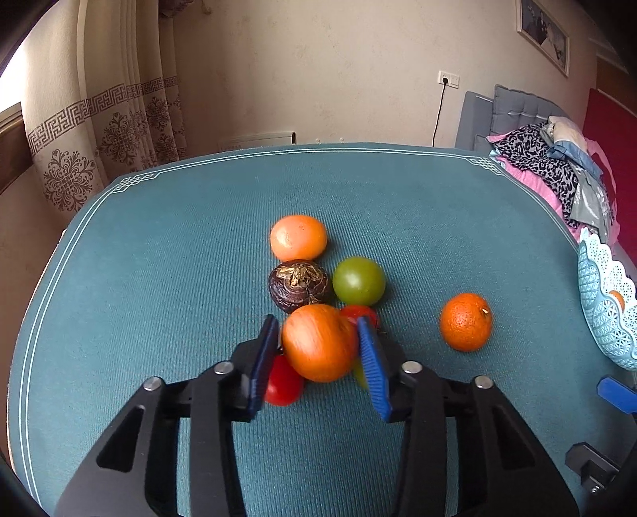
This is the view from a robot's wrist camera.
(1) Which sits in front relative to the camera, the orange tomato @ <319, 342> or the orange fruit @ <299, 237>?
Solution: The orange tomato
(2) What depth does the camera see the green tomato @ <358, 280> at?
Solution: 147 mm
(3) Which is further off, the tangerine @ <466, 322> or the teal table @ <159, 259>?
Solution: The teal table
(4) Guess how far the dark brown fruit @ <299, 284> is from the lens.
Solution: 149 mm
